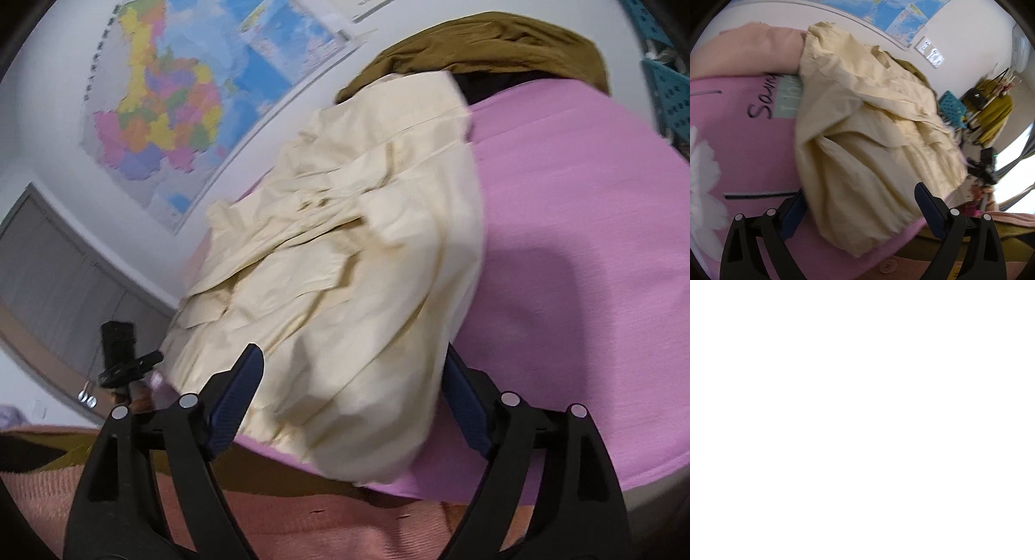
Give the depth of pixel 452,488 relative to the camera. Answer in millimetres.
about 90 mm
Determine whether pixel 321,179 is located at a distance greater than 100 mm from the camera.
yes
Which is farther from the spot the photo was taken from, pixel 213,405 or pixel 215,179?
pixel 215,179
